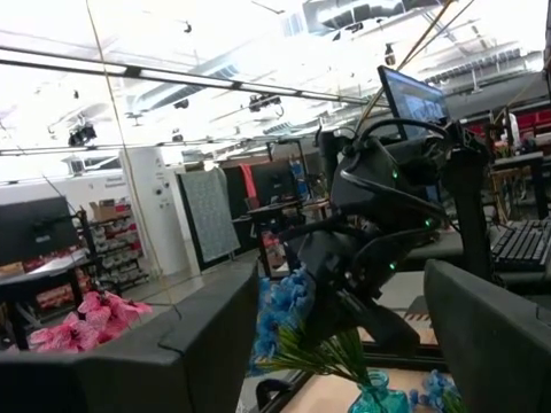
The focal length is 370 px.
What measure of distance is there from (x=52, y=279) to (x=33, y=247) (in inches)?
11.05

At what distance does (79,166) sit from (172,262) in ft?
6.203

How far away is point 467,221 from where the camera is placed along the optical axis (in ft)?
1.992

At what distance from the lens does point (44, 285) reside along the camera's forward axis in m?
2.971

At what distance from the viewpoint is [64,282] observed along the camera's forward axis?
10.158 feet

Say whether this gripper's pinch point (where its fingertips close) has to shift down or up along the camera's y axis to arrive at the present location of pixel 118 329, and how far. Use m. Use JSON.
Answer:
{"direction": "down", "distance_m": 0.079}

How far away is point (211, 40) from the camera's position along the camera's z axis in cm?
408.7

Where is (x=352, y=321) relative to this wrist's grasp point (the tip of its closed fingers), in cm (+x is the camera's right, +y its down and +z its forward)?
(6.1, 10.1, 27.4)

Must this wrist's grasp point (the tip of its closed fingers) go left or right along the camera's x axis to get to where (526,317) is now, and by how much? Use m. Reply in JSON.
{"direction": "right", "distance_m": 0.027}

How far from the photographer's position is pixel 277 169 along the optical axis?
444.3cm

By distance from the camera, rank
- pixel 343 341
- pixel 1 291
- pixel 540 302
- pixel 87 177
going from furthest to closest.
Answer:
pixel 87 177, pixel 1 291, pixel 540 302, pixel 343 341

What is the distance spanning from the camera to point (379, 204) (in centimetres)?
34.1

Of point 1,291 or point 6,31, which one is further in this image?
point 6,31

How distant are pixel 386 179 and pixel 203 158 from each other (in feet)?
18.716

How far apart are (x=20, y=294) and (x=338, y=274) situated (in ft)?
10.397

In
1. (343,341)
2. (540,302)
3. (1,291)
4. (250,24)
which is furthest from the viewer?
(250,24)

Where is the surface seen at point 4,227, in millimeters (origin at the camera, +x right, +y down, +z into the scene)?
(-1932, 153, 2826)

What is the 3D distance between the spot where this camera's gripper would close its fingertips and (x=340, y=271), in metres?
0.269

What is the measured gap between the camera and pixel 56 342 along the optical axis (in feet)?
0.875

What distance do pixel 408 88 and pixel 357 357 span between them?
87.7 centimetres

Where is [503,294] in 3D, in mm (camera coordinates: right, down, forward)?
(50, 19, 77)

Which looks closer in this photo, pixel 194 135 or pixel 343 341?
pixel 343 341

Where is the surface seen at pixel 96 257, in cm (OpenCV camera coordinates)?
(-143.9, 41.6, 314.8)

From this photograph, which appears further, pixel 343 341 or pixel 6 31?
pixel 6 31

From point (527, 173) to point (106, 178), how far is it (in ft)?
17.668

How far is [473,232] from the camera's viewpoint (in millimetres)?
604

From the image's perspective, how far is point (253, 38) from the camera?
3977 mm
